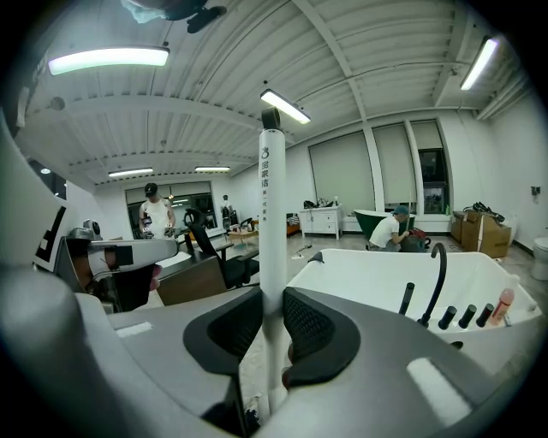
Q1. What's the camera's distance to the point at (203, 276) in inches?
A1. about 31.0 inches

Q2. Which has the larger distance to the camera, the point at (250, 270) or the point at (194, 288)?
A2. the point at (250, 270)

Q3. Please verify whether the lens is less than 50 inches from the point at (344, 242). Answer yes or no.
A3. no

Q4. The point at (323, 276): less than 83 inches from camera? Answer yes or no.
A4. yes

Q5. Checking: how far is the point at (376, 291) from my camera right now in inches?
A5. about 29.6 inches

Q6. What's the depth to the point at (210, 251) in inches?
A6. about 38.6 inches

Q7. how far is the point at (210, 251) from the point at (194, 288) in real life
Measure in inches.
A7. about 12.9 inches

